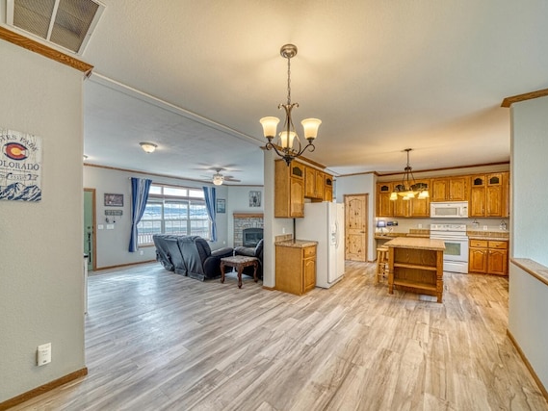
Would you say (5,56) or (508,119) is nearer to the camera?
(5,56)

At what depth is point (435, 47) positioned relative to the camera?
181cm

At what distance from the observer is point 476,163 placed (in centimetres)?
585

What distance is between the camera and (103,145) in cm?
444

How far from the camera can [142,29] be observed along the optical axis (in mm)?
1660

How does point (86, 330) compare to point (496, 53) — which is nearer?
point (496, 53)

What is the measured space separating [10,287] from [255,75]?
8.30 feet

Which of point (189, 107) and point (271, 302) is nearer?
point (189, 107)

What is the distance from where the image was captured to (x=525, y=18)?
5.04ft

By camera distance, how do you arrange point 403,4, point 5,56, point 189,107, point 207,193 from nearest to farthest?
point 403,4 → point 5,56 → point 189,107 → point 207,193

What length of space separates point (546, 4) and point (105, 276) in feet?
24.7

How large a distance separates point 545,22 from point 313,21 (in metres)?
1.55

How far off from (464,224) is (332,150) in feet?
14.6

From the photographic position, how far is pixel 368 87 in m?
2.39

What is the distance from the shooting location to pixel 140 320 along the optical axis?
129 inches

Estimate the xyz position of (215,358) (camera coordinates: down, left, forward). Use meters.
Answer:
(1.53, 0.59, 2.39)

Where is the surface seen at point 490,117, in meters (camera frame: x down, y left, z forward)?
(-1.16, -2.88, 3.13)

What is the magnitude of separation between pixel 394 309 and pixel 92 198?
7176 millimetres

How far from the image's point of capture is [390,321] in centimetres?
320

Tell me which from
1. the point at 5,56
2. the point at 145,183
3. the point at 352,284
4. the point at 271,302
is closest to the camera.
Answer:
the point at 5,56

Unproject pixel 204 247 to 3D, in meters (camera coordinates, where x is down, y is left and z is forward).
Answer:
(0.91, 1.49, 5.14)

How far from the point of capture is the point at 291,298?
4069mm

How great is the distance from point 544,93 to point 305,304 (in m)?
3.82
